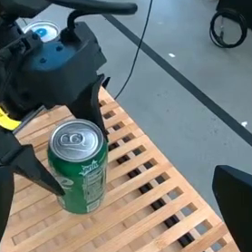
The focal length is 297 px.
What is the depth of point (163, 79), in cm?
197.2
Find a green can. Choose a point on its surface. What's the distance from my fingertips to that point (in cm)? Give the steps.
Where the fingertips would meet: at (118, 176), depth ≈ 10.9 cm
Green can: at (78, 168), depth ≈ 29.4 cm
Ahead = object depth - fingertip depth = 29.4 - 10.9 = 18.5 cm
Right of the fingertips ≈ -2.2 cm
Down from the fingertips ≈ 2.3 cm
Straight-line distance = sqrt(ahead^2 + right^2 + down^2) = sqrt(18.5^2 + (-2.2)^2 + 2.3^2) = 18.8 cm
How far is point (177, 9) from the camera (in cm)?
250.6
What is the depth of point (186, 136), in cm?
166.9
